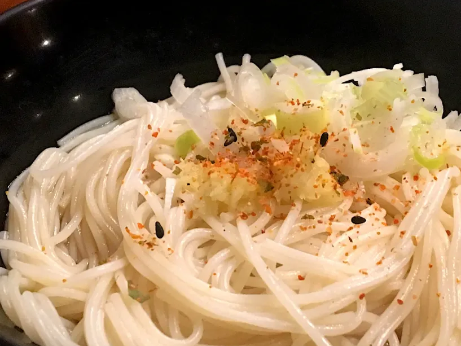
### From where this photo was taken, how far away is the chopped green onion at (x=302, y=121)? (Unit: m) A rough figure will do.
0.20

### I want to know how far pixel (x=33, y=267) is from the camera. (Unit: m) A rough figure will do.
0.18

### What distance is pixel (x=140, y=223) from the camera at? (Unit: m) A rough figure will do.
0.19

